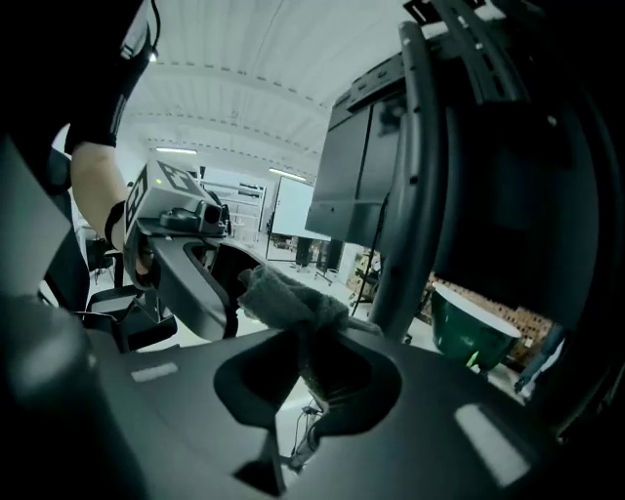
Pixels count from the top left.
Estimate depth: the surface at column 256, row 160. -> 412.1 centimetres.
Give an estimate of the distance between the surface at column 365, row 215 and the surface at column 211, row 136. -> 457.7 centimetres.
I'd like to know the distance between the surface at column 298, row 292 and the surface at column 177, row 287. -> 7.7 centimetres.
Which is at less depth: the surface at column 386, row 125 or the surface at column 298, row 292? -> The surface at column 298, row 292.
